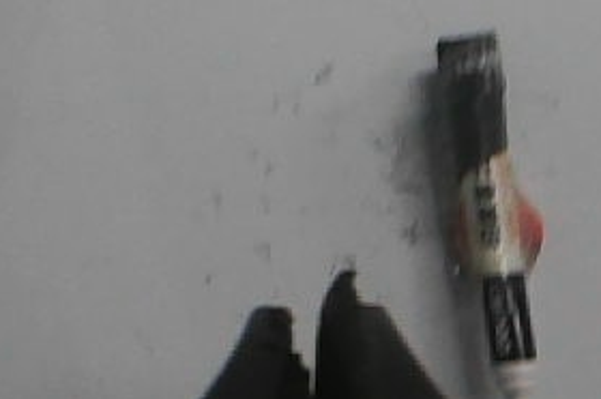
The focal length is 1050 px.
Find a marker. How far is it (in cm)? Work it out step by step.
Location: (496, 219)
Edges: (456, 252), (539, 244)
Size in pixels = √((539 - 456)² + (252 - 244)²) = 83 px
True size ≈ 2.7 cm
Depth = focal length × true size / size in pixels = 1050 × 2.7 / 83 = 34.2 cm
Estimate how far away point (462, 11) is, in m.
0.382
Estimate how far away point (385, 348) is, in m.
0.113
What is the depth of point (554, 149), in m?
0.369
